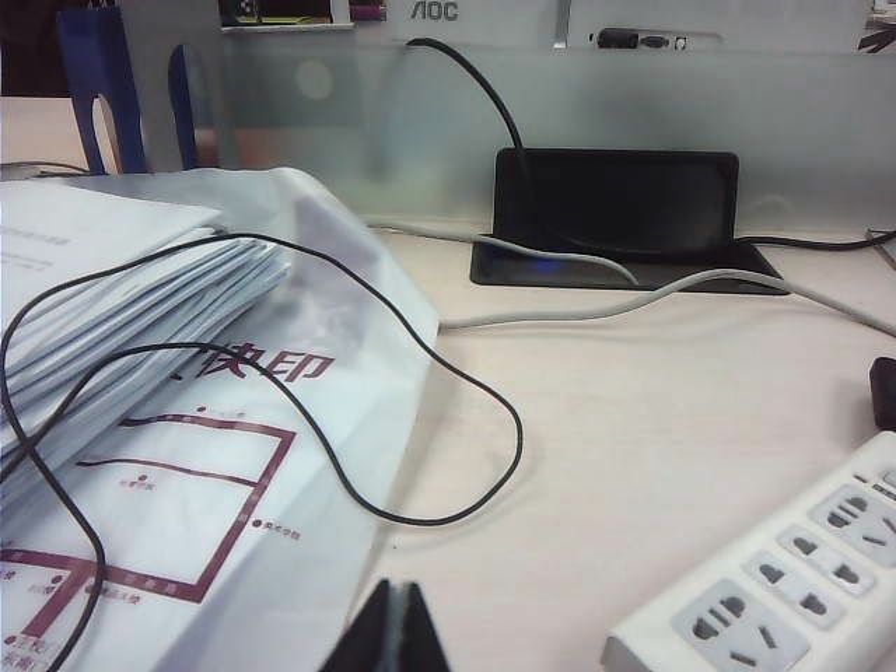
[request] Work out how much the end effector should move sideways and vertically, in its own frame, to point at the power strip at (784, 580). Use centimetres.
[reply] 12.9 centimeters right, then 11.5 centimeters down
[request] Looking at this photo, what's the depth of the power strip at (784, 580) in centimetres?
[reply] 23.8 centimeters
